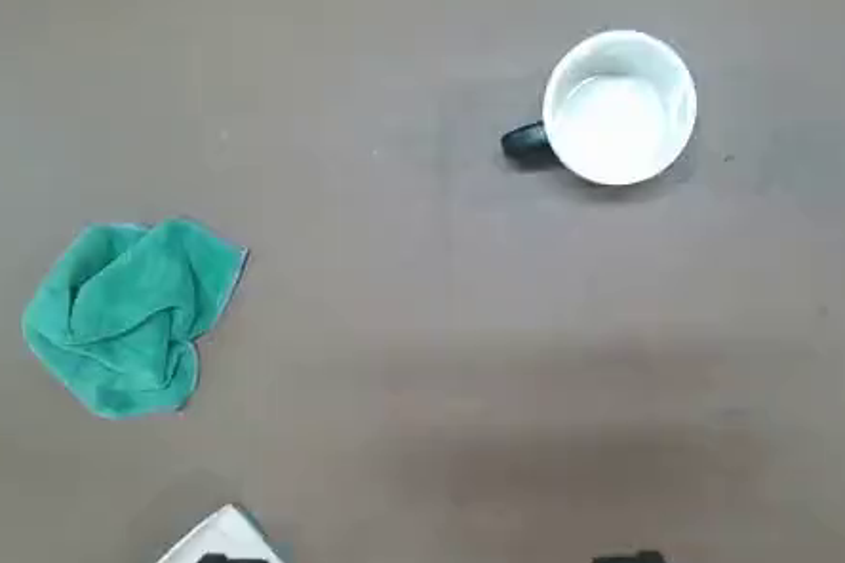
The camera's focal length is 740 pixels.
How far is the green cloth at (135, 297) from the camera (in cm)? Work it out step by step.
Actual size ≈ 16.0 cm
Edge pixels: (83, 403), (174, 221)
Size in the image = √((174 - 83)² + (403 - 221)²) = 203 px
Distance = focal length × actual size / size in the image = 740 × 16.0 / 203 = 58.3 cm
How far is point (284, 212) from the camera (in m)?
0.576
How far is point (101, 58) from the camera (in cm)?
56.8
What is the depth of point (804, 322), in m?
0.558
